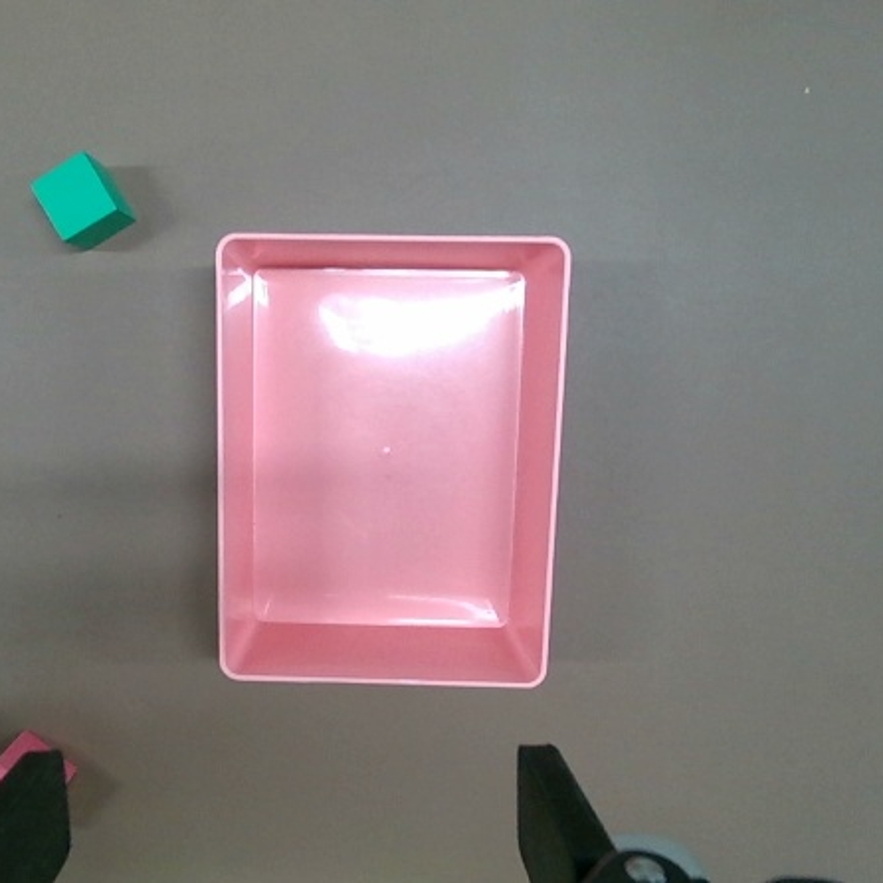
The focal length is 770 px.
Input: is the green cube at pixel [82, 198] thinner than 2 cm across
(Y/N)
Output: N.
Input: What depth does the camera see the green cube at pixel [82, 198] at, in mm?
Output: 561
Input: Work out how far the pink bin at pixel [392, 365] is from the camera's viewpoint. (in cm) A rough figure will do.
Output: 62
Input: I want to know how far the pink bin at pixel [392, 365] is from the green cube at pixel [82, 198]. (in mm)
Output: 267
